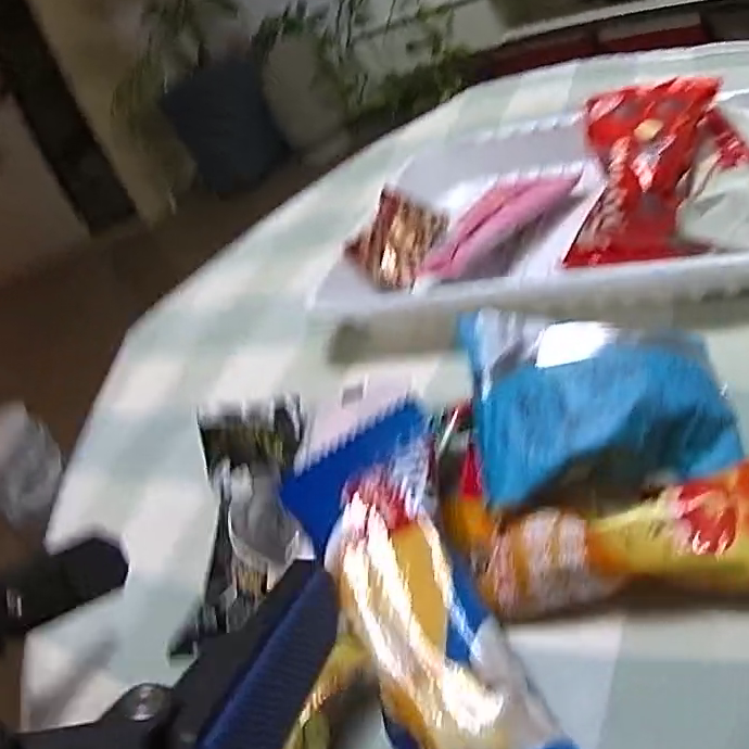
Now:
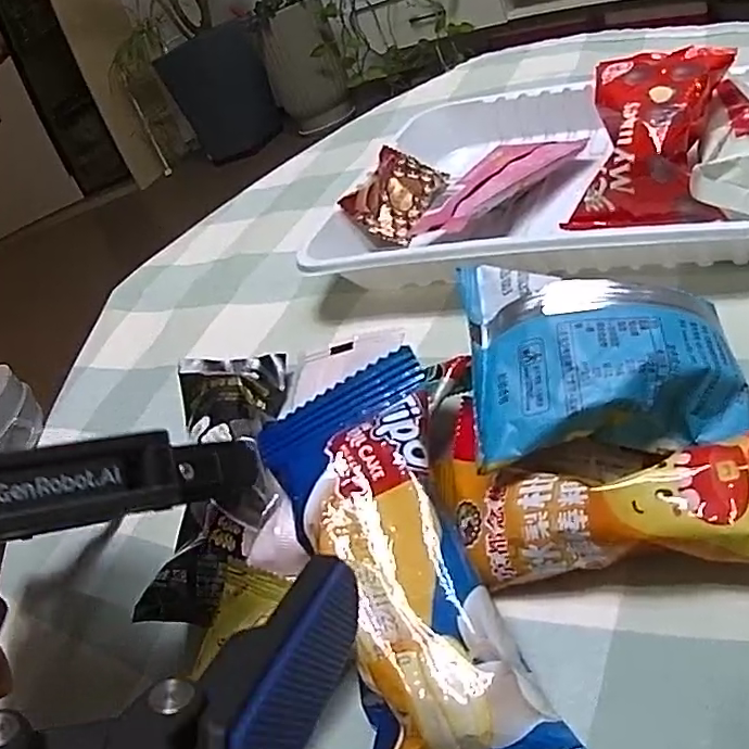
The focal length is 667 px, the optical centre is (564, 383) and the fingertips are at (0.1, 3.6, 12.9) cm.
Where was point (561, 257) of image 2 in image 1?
[558, 298]
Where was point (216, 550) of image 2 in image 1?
[242, 593]
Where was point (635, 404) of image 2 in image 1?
[628, 444]
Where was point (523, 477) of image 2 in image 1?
[527, 514]
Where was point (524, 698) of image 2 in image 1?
[534, 722]
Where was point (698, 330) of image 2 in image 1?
[687, 369]
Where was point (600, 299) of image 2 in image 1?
[593, 344]
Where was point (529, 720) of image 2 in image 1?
[539, 741]
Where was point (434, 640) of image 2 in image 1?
[448, 671]
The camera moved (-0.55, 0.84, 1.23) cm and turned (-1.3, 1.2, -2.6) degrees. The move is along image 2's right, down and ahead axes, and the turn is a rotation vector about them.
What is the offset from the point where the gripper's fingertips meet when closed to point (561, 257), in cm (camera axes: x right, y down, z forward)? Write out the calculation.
Match in image 1: (558, 298)
Lens distortion: small
Without the rotation = (558, 298) rotated by (1.3, -1.2, 2.6) degrees = (548, 282)
Parallax in y = 282 − 257 = 25 px
Pixels from centre = 282 − 383 = -101 px
Depth = (focal length × move down − pixels from centre × move ahead) ÷ parallax = (667 × 0.84 − (-101) × 1.23) ÷ 25 = (560.28 − (-124.23)) ÷ 25 = 684.51 ÷ 25 = 27.4 cm
Right of the camera = (x − centre x) × depth ÷ focal length = (561 − 564) × 27.4 ÷ 667 = -0.1 cm
Down from the camera = (y − centre y) × depth ÷ focal length = (257 − 383) × 27.4 ÷ 667 = -5.2 cm
From the fingertips = (right, down, depth) − fingertips = (-0.1, -5.2, 27.4) − (0.1, 3.6, 12.9) = (-0.2, -8.8, 14.5) cm
Would the fingertips close on that exact spot? no
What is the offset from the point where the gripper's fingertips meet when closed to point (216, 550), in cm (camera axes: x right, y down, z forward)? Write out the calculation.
Match in image 1: (242, 593)
Lens distortion: too large to triangulate
Estimated depth ≈ 17.8 cm
Right of the camera ≈ -10.6 cm
Down from the camera ≈ 5.1 cm
From the fingertips = (right, down, depth) − fingertips = (-10.6, 5.1, 17.8) − (0.1, 3.6, 12.9) = (-10.7, 1.5, 4.9) cm
Would the fingertips close on that exact spot? no
